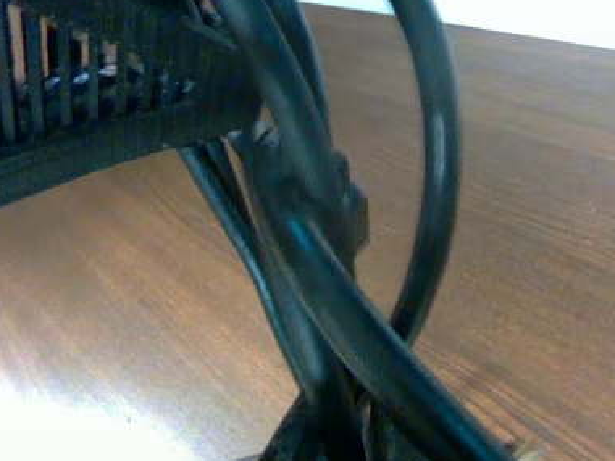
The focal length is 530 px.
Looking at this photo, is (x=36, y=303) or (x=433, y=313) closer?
(x=433, y=313)

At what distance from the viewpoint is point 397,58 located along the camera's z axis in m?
0.68

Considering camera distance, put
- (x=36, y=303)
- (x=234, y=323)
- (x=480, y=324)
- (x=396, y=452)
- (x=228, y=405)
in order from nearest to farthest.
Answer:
(x=396, y=452) < (x=480, y=324) < (x=228, y=405) < (x=234, y=323) < (x=36, y=303)

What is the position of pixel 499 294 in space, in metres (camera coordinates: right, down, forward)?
(0.161, 0.053, 0.426)

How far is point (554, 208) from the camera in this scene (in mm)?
452

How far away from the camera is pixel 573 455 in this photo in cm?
33.6

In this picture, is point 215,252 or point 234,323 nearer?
point 234,323

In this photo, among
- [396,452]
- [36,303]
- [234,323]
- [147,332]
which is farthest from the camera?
[36,303]

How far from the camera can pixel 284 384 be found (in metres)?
0.46

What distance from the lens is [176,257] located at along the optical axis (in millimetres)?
620

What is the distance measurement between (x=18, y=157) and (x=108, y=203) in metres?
0.68

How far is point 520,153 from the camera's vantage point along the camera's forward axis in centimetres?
50.3

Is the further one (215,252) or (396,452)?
(215,252)

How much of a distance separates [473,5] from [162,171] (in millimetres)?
463

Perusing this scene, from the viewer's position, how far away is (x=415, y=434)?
0.07 meters

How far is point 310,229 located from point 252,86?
1.74 inches

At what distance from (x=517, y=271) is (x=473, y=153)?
0.15 m

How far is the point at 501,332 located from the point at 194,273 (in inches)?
13.21

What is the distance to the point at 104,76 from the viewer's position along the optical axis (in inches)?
4.00

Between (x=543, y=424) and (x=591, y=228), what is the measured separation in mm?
174

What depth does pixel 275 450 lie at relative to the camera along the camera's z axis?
2.76 inches

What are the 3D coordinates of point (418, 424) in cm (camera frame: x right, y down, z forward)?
(1.4, 2.4, 6.5)

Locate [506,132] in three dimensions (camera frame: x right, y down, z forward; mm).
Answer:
(206, -101, 526)
